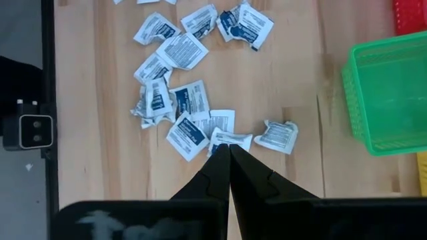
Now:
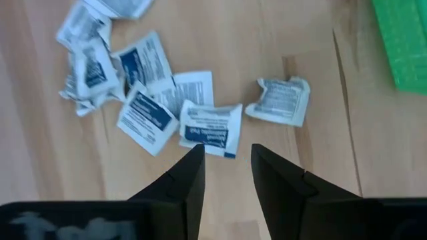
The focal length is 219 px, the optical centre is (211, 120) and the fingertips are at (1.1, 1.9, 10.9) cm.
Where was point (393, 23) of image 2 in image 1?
[353, 96]
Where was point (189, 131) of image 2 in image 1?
[215, 148]
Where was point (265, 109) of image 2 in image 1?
[267, 140]
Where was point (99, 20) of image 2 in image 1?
[164, 67]
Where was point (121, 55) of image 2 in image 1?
[175, 91]
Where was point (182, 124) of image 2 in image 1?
[211, 143]
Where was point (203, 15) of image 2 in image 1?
[233, 73]
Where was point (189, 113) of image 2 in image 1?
[217, 136]
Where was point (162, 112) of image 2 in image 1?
[199, 133]
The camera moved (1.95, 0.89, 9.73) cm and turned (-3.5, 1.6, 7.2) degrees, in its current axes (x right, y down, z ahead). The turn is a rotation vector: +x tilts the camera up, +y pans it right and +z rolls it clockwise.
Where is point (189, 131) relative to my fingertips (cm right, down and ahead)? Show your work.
Match in image 1: (215, 148)
Lens distortion: small
Corrected for the turn = (215, 148) rotated by (3.5, -1.6, -7.2) degrees = (212, 134)
Disparity in x = 212 - 189 = 23 px
Pixels from centre = 212 - 211 = 1 px
Depth = (focal length * move right - pixels from centre * move ahead) / disparity = (219 * 1.95 - 1 * 9.73) / 23 = (427.05 - 9.73) / 23 = 417.32 / 23 = 18.1 cm
Right of the camera = (x - centre x) * depth / focal length = (189 - 211) * 18.1 / 219 = -1.8 cm
Down from the camera = (y - centre y) * depth / focal length = (131 - 120) * 18.1 / 219 = 0.9 cm
From the fingertips = (right, down, depth) - fingertips = (-1.8, 0.9, 18.1) - (1.1, 1.9, 10.9) = (-2.9, -1.0, 7.2) cm
Between the fingers? no
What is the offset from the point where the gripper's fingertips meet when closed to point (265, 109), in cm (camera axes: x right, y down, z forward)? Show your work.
Match in image 1: (267, 140)
Lens distortion: small
Corrected for the turn = (267, 140) rotated by (3.5, -1.6, -7.2) degrees = (262, 120)
Disparity in y = 120 - 109 = 11 px
Pixels from centre = 120 - 120 = 0 px
Depth = (focal length * move down - pixels from centre * move ahead) / disparity = (219 * 0.89 - 0 * 9.73) / 11 = (194.91 - 0) / 11 = 194.91 / 11 = 17.7 cm
Right of the camera = (x - centre x) * depth / focal length = (265 - 211) * 17.7 / 219 = 4.4 cm
Down from the camera = (y - centre y) * depth / focal length = (109 - 120) * 17.7 / 219 = -0.9 cm
From the fingertips = (right, down, depth) - fingertips = (4.4, -0.9, 17.7) - (1.1, 1.9, 10.9) = (3.3, -2.8, 6.8) cm
Between the fingers? no
